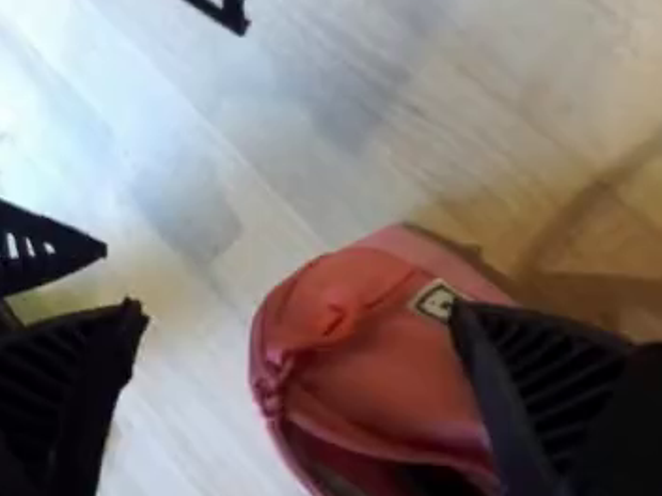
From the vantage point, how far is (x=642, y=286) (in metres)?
0.24

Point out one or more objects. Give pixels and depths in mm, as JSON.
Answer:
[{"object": "bag", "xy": [343, 342], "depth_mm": 204}]

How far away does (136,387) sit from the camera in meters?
0.37

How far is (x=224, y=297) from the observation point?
329mm

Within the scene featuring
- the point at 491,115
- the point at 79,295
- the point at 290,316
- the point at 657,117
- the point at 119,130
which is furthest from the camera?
the point at 79,295

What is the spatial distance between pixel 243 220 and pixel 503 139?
0.12 meters

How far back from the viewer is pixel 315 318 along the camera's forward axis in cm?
20.4

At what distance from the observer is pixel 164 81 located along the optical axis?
33.3 centimetres

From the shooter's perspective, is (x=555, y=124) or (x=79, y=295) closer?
(x=555, y=124)

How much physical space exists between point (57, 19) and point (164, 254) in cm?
14.3

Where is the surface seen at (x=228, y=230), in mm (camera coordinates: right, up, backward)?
(-49, 8, -323)

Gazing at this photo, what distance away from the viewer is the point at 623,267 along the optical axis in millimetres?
239

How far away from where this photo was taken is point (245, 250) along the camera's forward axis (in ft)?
1.05

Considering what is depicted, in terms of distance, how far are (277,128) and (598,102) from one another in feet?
0.43

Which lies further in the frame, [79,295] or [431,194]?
[79,295]

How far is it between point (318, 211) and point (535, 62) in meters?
0.10

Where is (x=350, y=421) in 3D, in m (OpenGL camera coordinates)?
(0.006, -0.050, -0.198)

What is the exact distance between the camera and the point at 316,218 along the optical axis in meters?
0.30
